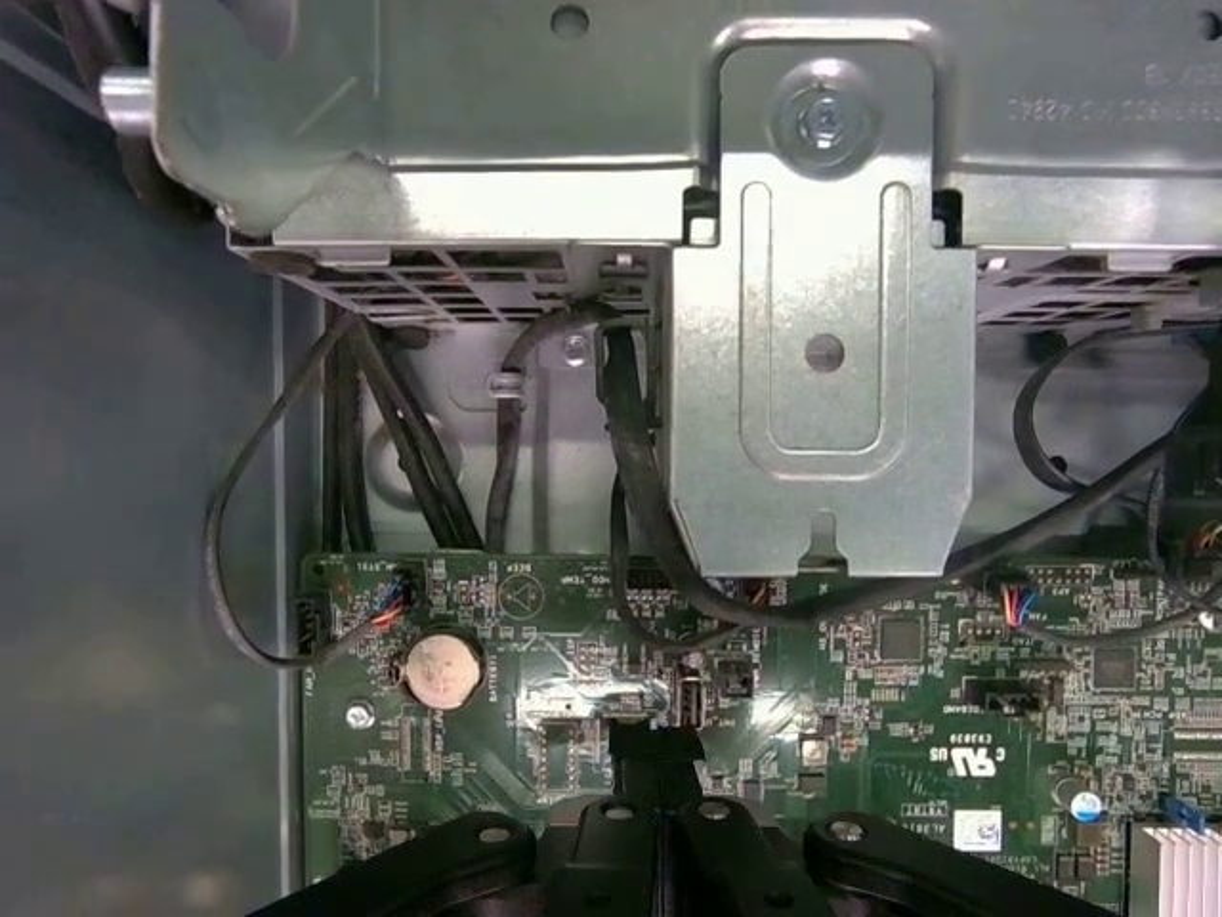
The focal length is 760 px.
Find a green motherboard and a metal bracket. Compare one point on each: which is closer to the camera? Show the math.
Green motherboard: at (919, 715), depth ≈ 20.5 cm
Metal bracket: at (821, 335), depth ≈ 12.0 cm
Comparison: 12.0 < 20.5
Answer: metal bracket
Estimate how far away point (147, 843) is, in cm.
14.3
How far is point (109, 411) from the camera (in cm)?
13.3
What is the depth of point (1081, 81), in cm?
11.8
